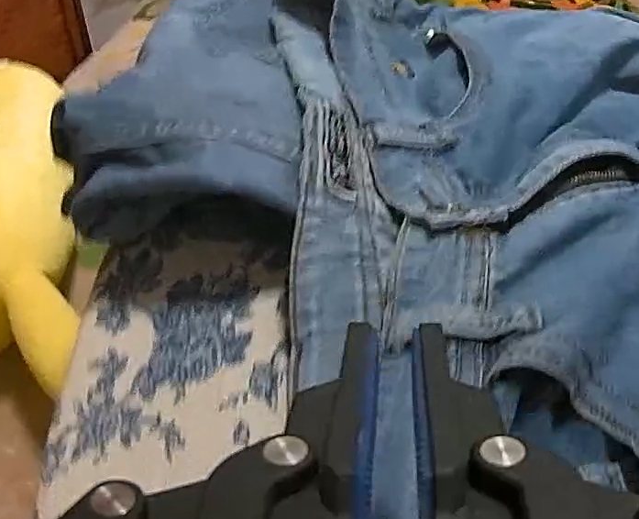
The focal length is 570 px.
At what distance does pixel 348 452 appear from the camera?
0.084m

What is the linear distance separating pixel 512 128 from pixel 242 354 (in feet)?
0.635

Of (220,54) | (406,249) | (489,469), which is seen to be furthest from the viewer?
(220,54)

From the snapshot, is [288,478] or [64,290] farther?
[64,290]

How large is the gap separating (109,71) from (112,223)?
34.60 inches

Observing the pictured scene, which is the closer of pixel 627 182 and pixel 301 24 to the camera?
pixel 627 182

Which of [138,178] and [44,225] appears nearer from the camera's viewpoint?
[138,178]

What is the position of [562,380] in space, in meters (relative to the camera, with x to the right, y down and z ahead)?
(0.081, 0.043, 0.178)

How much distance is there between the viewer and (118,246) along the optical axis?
0.932 feet

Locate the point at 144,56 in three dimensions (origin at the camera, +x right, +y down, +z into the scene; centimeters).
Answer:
(-11.2, -12.2, 32.5)

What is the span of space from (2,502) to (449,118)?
487 mm

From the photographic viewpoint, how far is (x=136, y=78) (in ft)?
0.891

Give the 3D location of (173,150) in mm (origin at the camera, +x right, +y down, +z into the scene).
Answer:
(-66, -47, 243)

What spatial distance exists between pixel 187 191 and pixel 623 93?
10.99 inches

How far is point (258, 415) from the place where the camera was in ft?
0.697

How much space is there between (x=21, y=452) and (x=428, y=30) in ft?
1.644

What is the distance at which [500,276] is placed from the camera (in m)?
0.218

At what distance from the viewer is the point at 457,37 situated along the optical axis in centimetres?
35.9

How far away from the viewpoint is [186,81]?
0.885 feet

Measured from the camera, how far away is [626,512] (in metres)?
0.066

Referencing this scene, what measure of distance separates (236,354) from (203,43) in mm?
198

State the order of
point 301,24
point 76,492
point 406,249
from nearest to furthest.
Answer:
point 76,492 < point 406,249 < point 301,24

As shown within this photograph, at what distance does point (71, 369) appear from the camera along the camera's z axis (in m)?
0.231
